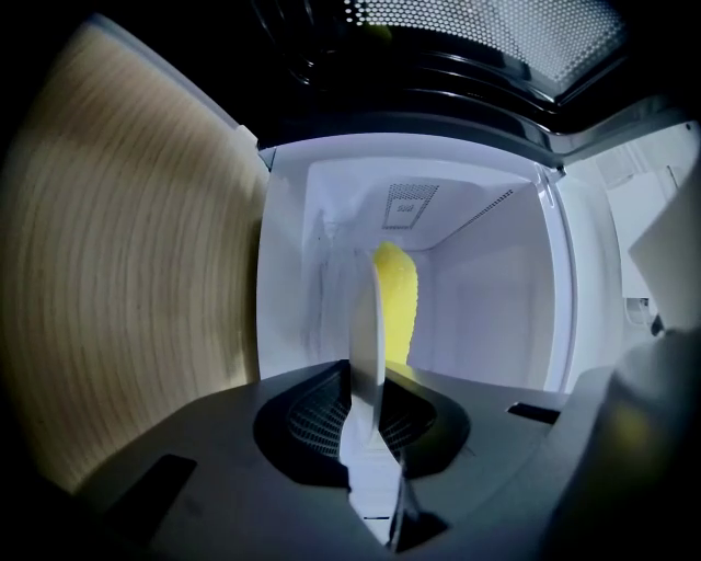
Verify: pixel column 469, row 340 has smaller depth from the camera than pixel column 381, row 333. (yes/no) No.
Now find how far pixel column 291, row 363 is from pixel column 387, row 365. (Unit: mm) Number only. 57
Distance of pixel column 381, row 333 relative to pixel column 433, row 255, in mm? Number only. 268
